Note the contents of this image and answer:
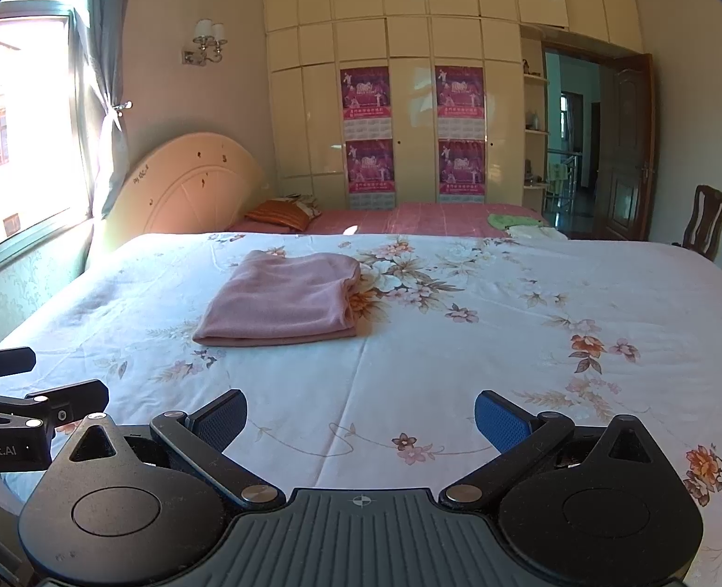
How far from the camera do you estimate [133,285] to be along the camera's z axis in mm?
686

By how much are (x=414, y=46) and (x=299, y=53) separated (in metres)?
0.919

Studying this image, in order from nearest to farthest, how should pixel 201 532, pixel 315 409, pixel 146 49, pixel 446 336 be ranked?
pixel 201 532
pixel 315 409
pixel 446 336
pixel 146 49

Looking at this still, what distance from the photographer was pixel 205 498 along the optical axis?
52 millimetres

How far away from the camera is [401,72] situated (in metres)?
2.356

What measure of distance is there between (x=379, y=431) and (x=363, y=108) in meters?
2.748

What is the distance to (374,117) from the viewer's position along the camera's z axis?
2.561 metres

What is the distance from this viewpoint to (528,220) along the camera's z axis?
5.748 feet

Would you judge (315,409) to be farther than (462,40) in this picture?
No

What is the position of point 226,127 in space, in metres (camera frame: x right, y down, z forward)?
(-0.878, -1.096, 1.999)

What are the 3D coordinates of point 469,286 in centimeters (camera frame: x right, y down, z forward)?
(19.0, -1.3, 59.4)

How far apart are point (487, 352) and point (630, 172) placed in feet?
10.929

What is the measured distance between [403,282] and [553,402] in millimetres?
349

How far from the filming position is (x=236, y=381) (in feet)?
1.274

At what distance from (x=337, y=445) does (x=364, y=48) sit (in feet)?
9.447

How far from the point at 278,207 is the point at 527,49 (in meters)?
2.627

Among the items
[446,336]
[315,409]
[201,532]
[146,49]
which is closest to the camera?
[201,532]

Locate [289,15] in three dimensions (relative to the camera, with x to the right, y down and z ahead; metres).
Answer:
(-0.588, -2.314, 2.169)

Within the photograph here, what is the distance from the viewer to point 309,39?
7.480 feet

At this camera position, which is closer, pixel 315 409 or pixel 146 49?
pixel 315 409

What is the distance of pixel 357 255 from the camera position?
758mm

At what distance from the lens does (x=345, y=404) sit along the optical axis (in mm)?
354

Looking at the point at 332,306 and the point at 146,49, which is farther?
the point at 146,49
